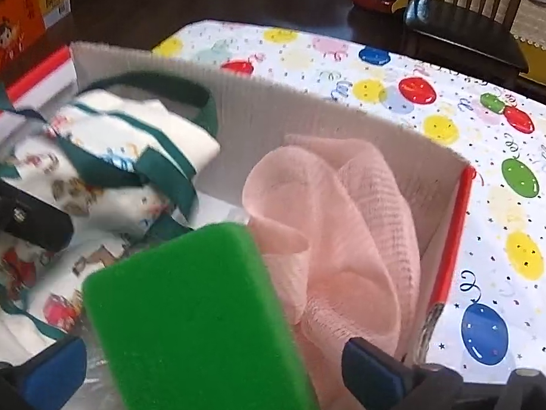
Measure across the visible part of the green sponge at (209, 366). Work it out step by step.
Real span: about 6.4 cm
Edge pixels: (124, 400), (291, 334)
Span in pixels = sqrt((291 - 124)^2 + (400 - 334)^2) = 180 px
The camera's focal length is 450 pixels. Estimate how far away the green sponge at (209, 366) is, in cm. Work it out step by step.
Depth = focal length * real span / span in pixels = 450 * 6.4 / 180 = 16.0 cm
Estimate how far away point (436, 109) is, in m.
0.399
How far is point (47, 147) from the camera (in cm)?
20.9
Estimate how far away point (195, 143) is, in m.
0.249
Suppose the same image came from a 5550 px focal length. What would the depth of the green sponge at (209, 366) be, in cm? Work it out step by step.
Depth = focal length * real span / span in pixels = 5550 * 6.4 / 180 = 197.3 cm
